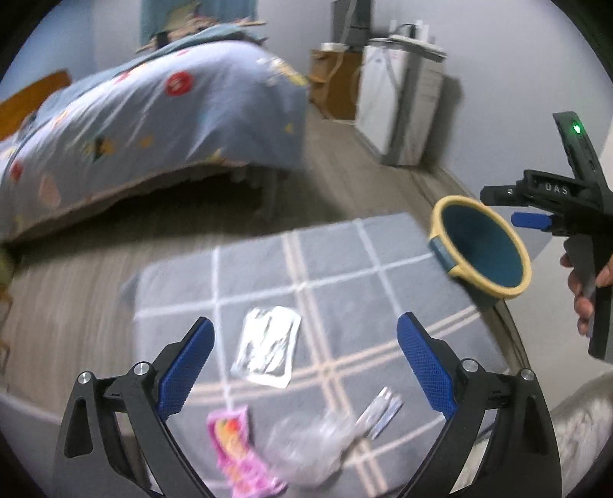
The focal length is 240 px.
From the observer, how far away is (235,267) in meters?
0.347

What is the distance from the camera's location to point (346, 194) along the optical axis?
2.826ft

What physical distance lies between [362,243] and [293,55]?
10.068ft

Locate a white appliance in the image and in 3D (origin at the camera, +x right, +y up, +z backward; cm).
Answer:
[402,103], at (40.4, 63.2, -79.0)

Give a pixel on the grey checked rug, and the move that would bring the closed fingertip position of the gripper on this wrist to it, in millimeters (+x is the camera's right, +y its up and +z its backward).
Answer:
(337, 290), offset (44, -19, -201)

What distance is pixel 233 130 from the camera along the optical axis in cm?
50.9

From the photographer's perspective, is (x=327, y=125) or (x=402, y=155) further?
(x=327, y=125)

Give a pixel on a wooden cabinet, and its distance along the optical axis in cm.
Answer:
(337,84), 122.3 cm

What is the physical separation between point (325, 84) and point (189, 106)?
1.131 m

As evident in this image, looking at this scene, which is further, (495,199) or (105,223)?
(105,223)

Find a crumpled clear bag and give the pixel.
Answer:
(312, 446)

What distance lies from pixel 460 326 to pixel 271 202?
0.615 meters

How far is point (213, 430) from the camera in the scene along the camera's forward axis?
189 mm

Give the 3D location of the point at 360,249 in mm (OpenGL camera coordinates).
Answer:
(87, 5, -380)

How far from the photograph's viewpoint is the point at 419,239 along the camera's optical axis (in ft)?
1.300

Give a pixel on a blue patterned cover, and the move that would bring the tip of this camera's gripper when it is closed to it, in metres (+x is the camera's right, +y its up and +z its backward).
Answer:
[145, 114], offset (-0.437, 0.409, -0.314)

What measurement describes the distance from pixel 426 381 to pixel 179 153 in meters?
0.689

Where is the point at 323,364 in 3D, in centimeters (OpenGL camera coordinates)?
(2.0, -13.6, -26.4)

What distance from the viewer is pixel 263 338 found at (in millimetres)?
274

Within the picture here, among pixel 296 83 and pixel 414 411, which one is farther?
pixel 296 83

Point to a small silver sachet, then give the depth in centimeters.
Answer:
[381, 412], 21.4 centimeters

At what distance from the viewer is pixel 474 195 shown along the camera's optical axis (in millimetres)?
799

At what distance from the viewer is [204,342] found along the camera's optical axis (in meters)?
0.092
